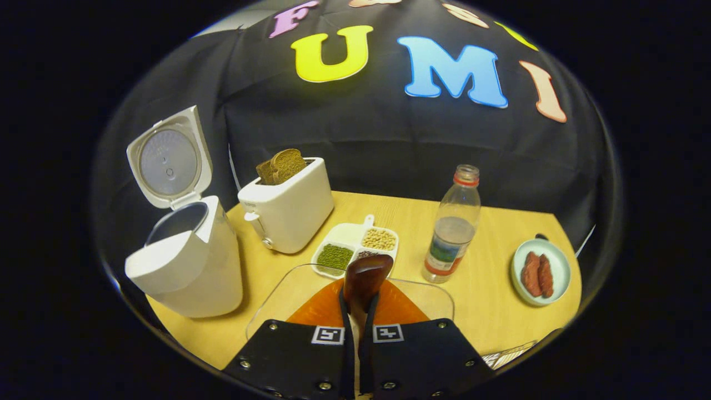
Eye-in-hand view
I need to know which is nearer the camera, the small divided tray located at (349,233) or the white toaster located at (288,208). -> The white toaster
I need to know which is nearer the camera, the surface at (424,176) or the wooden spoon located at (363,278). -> The wooden spoon located at (363,278)
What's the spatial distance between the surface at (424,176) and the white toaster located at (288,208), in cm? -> Roughly 46.1 centimetres
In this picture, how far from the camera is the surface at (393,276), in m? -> Roughly 0.306 metres
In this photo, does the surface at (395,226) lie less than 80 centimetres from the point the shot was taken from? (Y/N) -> Y
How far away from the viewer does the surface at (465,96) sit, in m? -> Roughly 0.395 metres
